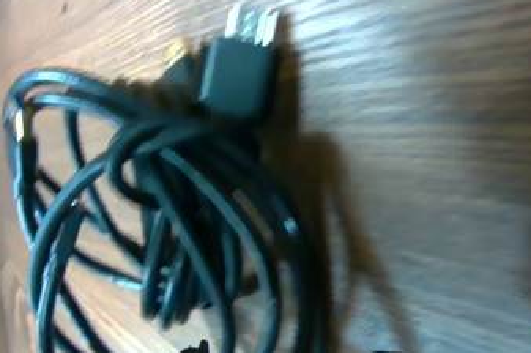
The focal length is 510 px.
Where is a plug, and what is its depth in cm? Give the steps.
Position in the image: (243, 57)
Endpoints: (205, 58), (276, 68)
Size in the image = sqrt((276 - 205)^2 + (68 - 58)^2) = 72 px
Physical size ≈ 2.1 cm
Distance from the camera = focal length * physical size / size in the image = 510 * 2.1 / 72 = 14.9 cm
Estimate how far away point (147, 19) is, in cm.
23.1
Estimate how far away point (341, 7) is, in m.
0.135
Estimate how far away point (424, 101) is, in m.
0.117
